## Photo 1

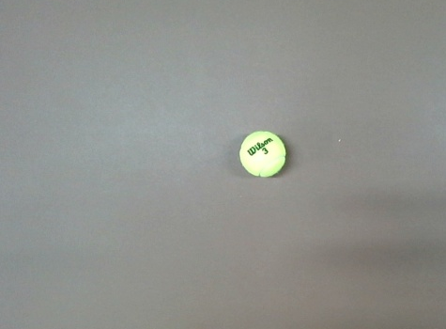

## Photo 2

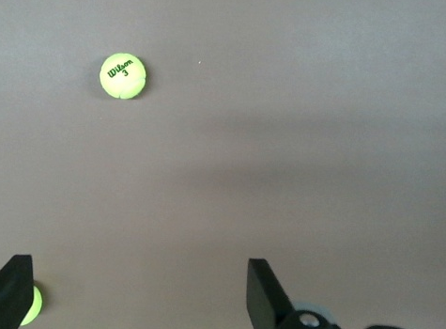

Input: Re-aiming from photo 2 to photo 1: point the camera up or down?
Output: Up
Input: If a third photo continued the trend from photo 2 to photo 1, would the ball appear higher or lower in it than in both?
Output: Lower
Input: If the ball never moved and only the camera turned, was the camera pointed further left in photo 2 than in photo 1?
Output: No
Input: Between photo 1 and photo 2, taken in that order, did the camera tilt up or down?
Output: Down
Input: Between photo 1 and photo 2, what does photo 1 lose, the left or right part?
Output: Right
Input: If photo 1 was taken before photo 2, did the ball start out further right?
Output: Yes
